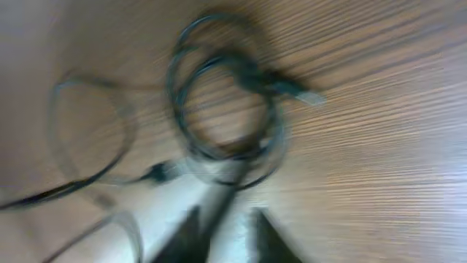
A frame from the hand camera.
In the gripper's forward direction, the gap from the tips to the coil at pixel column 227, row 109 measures 0.111 m.
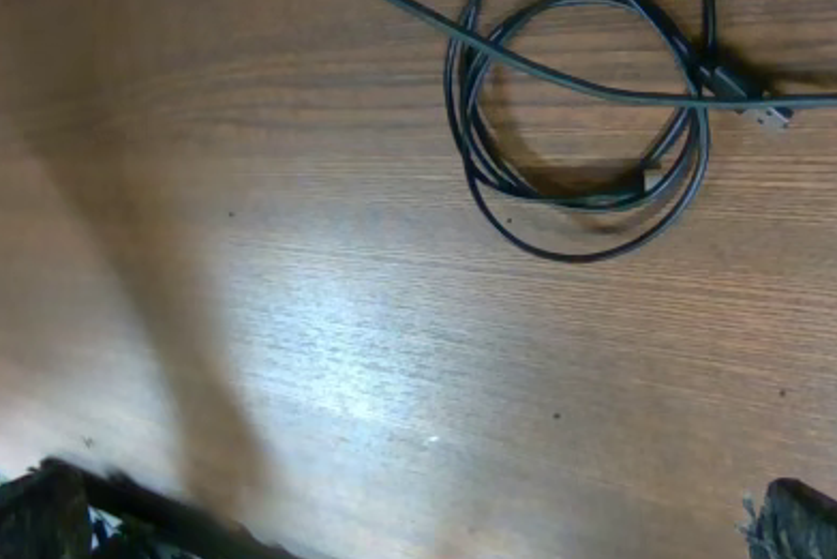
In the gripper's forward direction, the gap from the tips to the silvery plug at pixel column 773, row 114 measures 0.163 m.
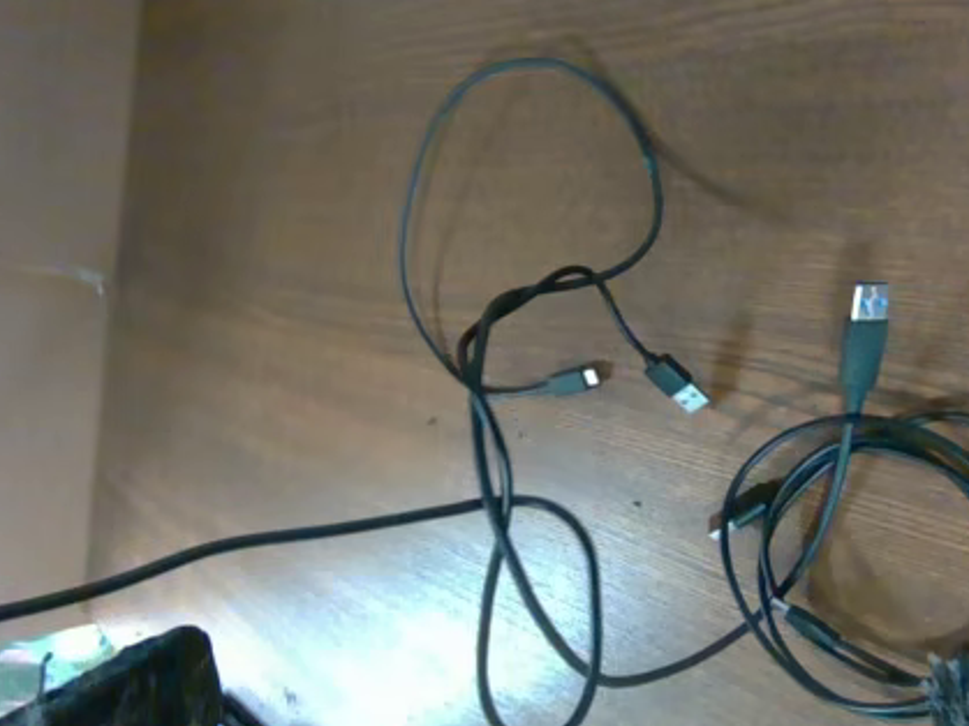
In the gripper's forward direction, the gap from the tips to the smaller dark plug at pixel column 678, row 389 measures 0.245 m.
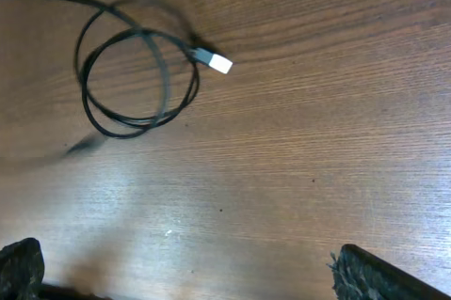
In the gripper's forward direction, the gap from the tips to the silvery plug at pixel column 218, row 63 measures 0.205 m.
